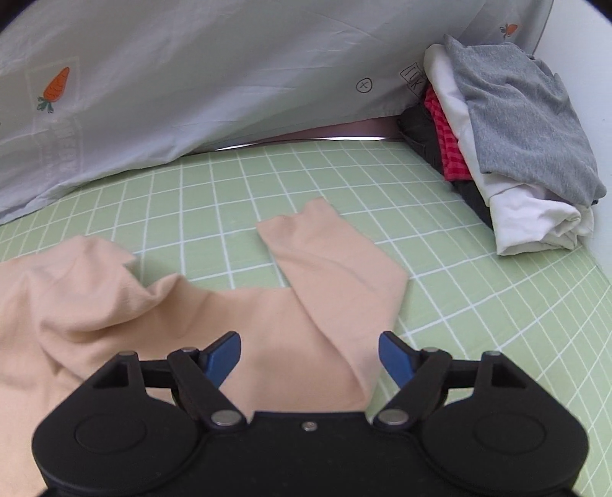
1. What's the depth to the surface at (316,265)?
The camera is 228 millimeters from the surface at (316,265).
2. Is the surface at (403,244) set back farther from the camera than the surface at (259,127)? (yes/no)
no
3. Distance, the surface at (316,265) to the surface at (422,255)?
Around 107 millimeters, point to point.
